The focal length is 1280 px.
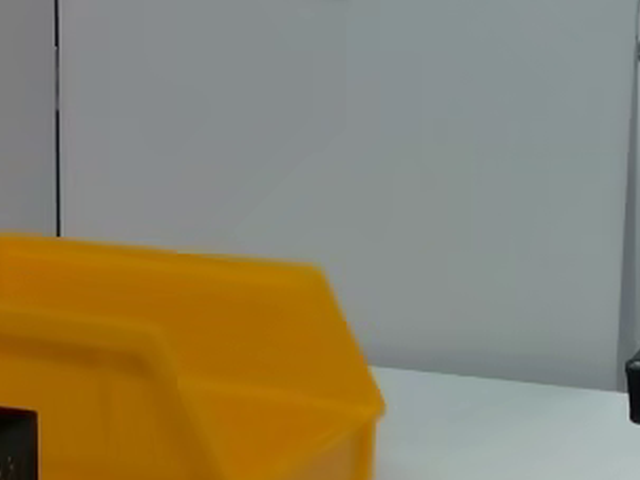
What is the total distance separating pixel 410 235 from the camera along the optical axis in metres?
0.88

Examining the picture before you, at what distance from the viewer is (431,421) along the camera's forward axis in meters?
0.76

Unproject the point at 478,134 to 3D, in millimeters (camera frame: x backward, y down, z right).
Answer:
(-858, -71, 105)

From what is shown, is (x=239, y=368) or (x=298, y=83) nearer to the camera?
(x=239, y=368)

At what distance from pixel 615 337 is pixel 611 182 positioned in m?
0.10

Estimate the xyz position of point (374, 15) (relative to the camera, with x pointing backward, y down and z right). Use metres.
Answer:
(-0.861, -0.150, 0.037)

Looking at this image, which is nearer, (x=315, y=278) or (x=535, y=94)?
(x=315, y=278)

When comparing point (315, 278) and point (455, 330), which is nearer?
point (315, 278)

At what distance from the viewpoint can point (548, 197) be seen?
33.60 inches

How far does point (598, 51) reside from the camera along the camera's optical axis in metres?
0.83

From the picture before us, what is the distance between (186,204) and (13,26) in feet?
0.56

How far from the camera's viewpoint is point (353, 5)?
86.3cm

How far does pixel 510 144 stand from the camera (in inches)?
33.61

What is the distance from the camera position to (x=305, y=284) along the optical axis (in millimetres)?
579

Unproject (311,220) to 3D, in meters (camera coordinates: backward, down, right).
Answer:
(-0.896, -0.013, -0.006)

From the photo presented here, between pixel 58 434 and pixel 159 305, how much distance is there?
12.9 centimetres

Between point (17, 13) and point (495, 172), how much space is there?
1.109 feet

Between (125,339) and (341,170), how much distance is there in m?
0.44

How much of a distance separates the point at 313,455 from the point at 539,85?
0.41 m

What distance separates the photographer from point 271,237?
35.65 inches

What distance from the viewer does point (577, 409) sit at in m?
0.79
